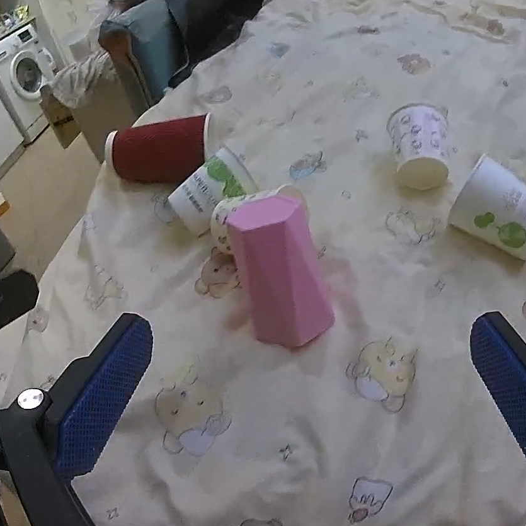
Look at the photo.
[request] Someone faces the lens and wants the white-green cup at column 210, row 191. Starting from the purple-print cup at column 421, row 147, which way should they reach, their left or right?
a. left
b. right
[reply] b
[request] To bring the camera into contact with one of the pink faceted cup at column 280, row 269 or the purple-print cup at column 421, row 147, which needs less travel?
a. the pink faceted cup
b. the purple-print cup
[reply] a
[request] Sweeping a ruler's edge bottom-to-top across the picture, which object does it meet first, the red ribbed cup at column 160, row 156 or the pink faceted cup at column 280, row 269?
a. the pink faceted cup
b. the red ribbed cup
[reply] a
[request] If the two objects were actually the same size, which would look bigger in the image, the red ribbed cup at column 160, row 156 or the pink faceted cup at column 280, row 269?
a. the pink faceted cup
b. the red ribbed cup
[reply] a
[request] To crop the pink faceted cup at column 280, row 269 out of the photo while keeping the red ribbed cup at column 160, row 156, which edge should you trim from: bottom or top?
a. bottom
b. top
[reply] a
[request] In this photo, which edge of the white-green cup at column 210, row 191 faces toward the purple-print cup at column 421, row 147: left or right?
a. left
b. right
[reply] b
